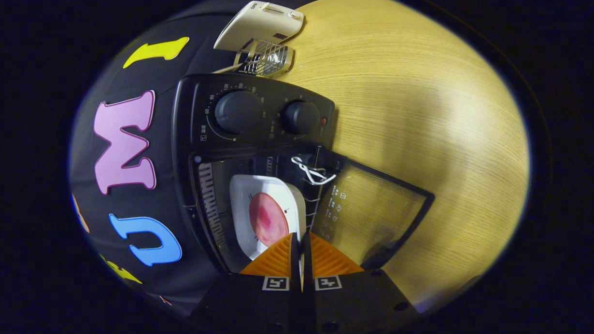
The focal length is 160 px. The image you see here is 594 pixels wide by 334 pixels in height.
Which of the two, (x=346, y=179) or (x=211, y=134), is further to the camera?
(x=346, y=179)

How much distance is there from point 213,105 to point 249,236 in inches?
9.34

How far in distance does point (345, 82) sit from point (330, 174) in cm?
14.7

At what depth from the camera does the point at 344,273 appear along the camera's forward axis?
69 millimetres

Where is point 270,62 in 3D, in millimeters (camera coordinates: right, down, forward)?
(-60, -255, 255)

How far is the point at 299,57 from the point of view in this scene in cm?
22.4

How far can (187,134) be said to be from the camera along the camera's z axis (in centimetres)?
8.5

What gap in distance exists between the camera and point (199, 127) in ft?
0.29

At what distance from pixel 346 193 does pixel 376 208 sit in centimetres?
4.6

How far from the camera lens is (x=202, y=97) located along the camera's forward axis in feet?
0.27

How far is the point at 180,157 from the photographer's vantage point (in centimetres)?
8.6

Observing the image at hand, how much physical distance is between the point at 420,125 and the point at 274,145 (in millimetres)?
159

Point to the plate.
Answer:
(266, 216)

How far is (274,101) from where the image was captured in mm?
121

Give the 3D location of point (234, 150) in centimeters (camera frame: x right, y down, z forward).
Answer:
(-4.9, -1.4, 11.4)

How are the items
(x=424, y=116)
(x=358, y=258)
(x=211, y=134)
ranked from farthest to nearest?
(x=358, y=258), (x=424, y=116), (x=211, y=134)

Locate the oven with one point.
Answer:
[249, 150]

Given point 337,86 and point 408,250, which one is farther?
point 337,86

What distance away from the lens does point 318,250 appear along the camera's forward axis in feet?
0.35
